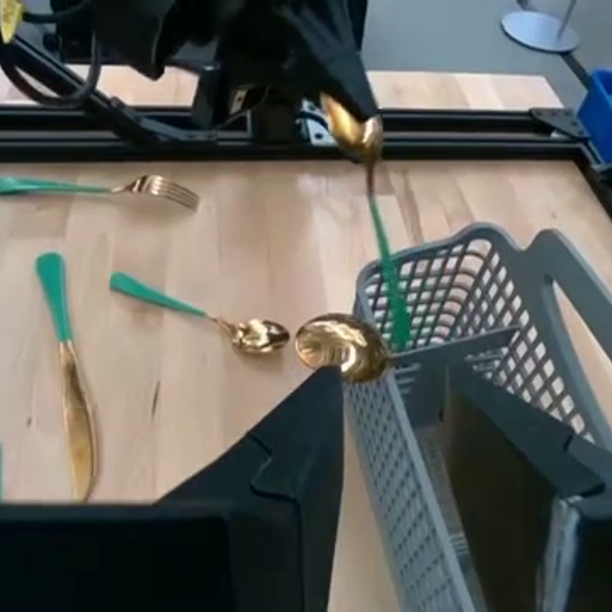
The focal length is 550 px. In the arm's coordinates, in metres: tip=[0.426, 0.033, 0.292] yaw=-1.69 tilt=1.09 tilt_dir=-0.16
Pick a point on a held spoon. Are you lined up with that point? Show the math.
Held spoon: pixel (359, 143)
Where the gripper would land if lowered vertically: below the picture
Offset right in the picture ≈ 0.007 m
Offset up in the picture ≈ 0.216 m
Picture right, in the arm's axes = (cos(yaw), sin(yaw)) = (cos(-1.69), sin(-1.69)) = (-0.119, -0.993)
Picture up, in the arm's axes = (-sin(yaw), cos(yaw)) = (0.993, -0.119)
Move = offset right × picture right + offset up × picture up = 0.007 × (-0.119, -0.993) + 0.216 × (0.993, -0.119) = (0.214, -0.033) m
Goal = tip + move = (0.426, 0.033) + (0.214, -0.033) = (0.640, 0.000) m
Length of the move = √(0.214² + (-0.033)²) = 0.217 m
Lined up (within 0.02 m)? 0.217 ≥ 0.02, so no
